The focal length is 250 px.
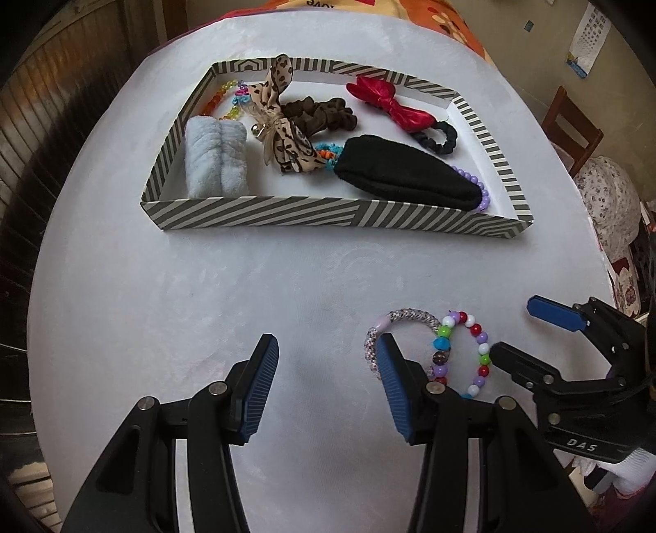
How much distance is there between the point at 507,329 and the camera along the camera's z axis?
0.578 ft

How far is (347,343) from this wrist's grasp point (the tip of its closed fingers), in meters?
0.028

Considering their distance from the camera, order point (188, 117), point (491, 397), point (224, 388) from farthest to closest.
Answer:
point (188, 117), point (491, 397), point (224, 388)

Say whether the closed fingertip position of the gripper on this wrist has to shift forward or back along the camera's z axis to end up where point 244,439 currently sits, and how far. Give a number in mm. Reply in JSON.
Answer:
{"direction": "back", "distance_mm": 67}

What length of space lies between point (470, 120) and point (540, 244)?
179mm

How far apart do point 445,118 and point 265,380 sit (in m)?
0.361

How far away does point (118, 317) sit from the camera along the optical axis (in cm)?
13.2

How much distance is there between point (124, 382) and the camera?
118mm

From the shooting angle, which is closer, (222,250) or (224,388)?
(224,388)

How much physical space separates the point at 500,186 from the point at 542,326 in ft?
0.511

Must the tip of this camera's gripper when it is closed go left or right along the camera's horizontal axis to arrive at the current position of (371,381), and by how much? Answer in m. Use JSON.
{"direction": "right", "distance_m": 0.028}

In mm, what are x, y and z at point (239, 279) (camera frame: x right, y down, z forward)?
(-58, 3, 157)

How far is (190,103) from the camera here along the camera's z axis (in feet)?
0.561

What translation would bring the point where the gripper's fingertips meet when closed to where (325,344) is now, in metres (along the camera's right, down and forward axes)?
(-0.001, 0.008, 0.021)

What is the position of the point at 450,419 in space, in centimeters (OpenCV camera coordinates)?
(3.7, 4.4, 6.0)

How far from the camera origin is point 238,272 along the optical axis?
158mm

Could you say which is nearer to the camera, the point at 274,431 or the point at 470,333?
the point at 274,431

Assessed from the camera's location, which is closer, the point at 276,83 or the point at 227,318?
the point at 227,318

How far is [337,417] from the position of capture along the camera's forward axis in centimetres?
13.7

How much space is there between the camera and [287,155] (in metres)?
0.181

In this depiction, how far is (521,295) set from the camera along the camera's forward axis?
19.1 cm

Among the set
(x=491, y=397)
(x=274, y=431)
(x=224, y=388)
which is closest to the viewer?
(x=224, y=388)

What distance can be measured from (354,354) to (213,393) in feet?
0.319

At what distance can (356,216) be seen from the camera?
0.543 feet

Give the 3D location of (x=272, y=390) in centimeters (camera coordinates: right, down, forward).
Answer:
(-3.3, 6.9, 13.7)
